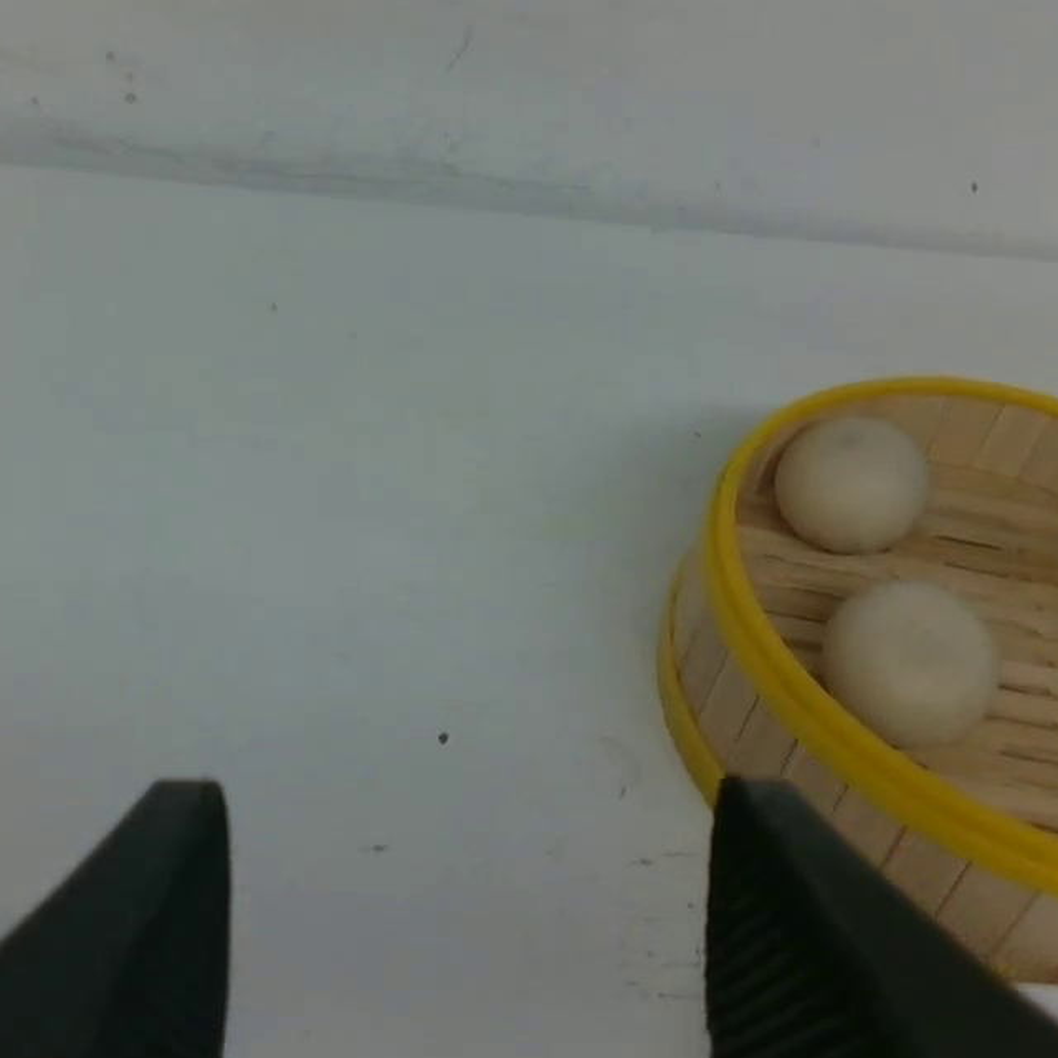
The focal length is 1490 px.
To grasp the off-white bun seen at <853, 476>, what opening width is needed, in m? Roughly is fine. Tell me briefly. About 0.05 m.
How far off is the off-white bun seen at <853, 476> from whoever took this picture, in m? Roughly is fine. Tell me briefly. Somewhere near 0.52 m.
